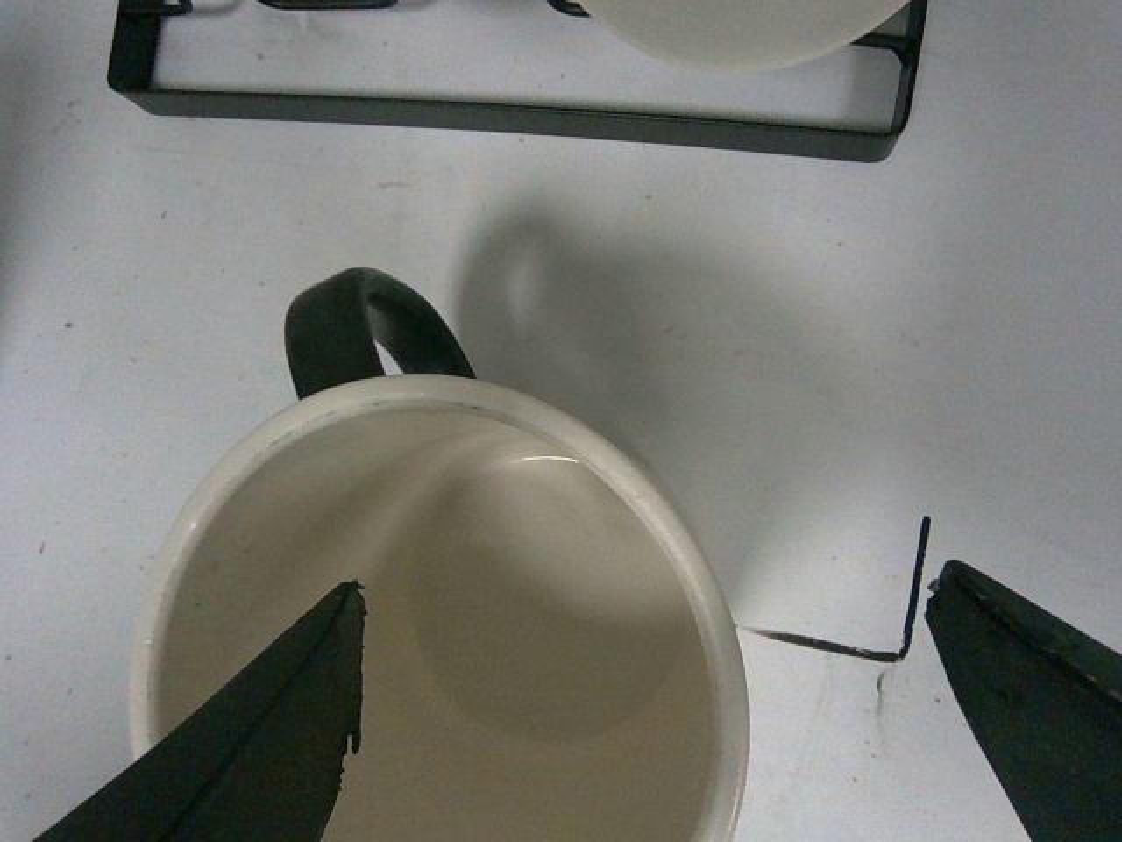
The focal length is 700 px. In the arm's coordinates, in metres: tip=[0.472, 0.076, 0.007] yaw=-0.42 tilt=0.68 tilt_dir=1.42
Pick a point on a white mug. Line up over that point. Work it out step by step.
White mug: pixel (554, 693)
Going straight down, the gripper lands at: (656, 556)
Gap right in the picture ≈ -0.025 m
Gap up in the picture ≈ -0.035 m
Picture right, in the arm's axes = (cos(yaw), sin(yaw)) = (cos(-0.42), sin(-0.42)) = (0.913, -0.408)
Picture up, in the arm's axes = (-sin(yaw), cos(yaw)) = (0.408, 0.913)
Move = gap right · picture right + gap up · picture up = -0.025 · (0.913, -0.408) + (-0.035) · (0.408, 0.913) = (-0.037, -0.022) m
New position = tip + move = (0.472, 0.076) + (-0.037, -0.022) = (0.435, 0.054) m
Length of the move = √((-0.037)² + (-0.022)²) = 0.043 m
Lined up before moving (within 0.02 m)? 0.043 ≥ 0.02, so no
